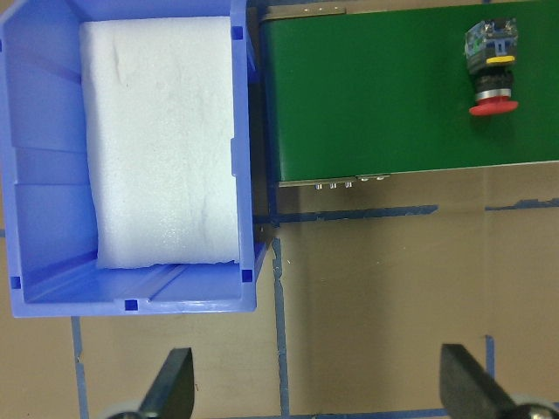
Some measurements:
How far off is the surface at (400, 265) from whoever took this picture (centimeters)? 45.1 cm
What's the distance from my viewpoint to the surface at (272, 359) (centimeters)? 46.4 cm
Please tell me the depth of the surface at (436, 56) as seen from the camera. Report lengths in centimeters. 37.6 cm
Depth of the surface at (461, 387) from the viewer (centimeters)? 12.7 cm
